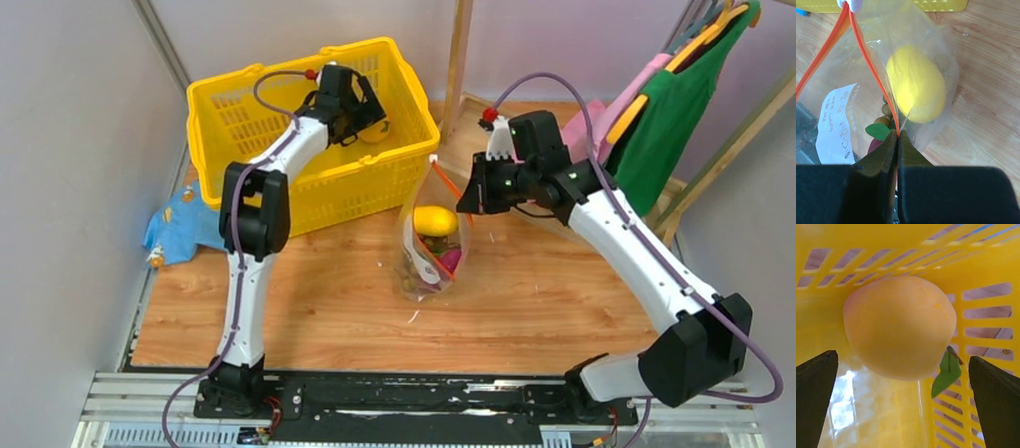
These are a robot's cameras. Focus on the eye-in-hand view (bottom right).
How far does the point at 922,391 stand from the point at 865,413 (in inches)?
2.52

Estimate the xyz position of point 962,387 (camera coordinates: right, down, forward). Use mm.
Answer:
(47, 44, 197)

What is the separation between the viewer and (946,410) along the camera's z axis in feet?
0.72

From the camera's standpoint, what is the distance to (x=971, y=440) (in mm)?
199

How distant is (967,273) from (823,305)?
0.12 m

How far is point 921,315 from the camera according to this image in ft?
0.48

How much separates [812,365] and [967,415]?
0.467ft

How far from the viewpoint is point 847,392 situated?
201 millimetres

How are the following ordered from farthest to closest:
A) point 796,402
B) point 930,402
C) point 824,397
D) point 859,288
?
1. point 930,402
2. point 859,288
3. point 824,397
4. point 796,402

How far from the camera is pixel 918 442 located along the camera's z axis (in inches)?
9.67

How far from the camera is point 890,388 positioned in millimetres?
222

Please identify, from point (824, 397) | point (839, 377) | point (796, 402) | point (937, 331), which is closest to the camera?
point (796, 402)

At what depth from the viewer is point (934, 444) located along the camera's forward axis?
0.25 m

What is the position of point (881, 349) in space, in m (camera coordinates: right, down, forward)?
(-0.018, 0.009, 0.153)

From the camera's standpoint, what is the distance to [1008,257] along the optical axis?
13.6 cm

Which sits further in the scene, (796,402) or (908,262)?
(908,262)

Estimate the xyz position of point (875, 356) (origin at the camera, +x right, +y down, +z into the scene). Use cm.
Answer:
(-2.2, 1.4, 15.7)

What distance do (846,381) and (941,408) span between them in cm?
9.7

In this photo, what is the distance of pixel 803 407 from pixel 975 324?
128 millimetres

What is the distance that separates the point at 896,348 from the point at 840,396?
84 mm

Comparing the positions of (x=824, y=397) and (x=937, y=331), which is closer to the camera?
(x=824, y=397)

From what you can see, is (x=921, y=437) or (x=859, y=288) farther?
(x=921, y=437)

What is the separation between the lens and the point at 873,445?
21.9 cm
